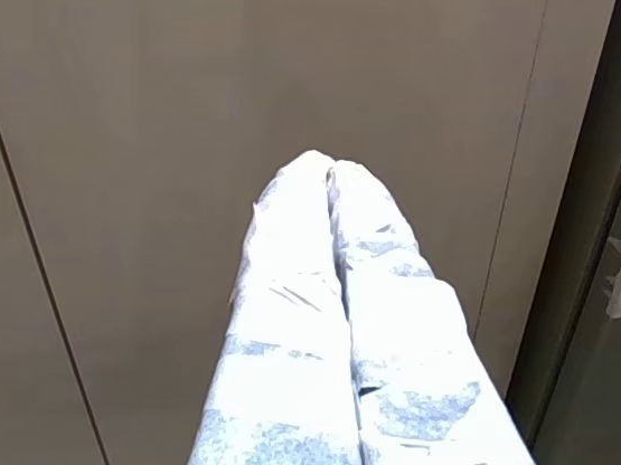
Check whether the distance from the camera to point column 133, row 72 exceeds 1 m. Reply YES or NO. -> NO
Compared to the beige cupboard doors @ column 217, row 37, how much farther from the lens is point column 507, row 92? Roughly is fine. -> 0.11 m
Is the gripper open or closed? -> It is closed.
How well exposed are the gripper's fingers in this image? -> The fingers are overexposed, with large areas appearing washed out to white.
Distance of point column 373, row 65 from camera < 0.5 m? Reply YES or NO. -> NO
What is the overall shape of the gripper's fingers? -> Long and tapered, with rounded tips.
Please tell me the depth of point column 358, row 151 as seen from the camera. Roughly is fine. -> 0.65 m
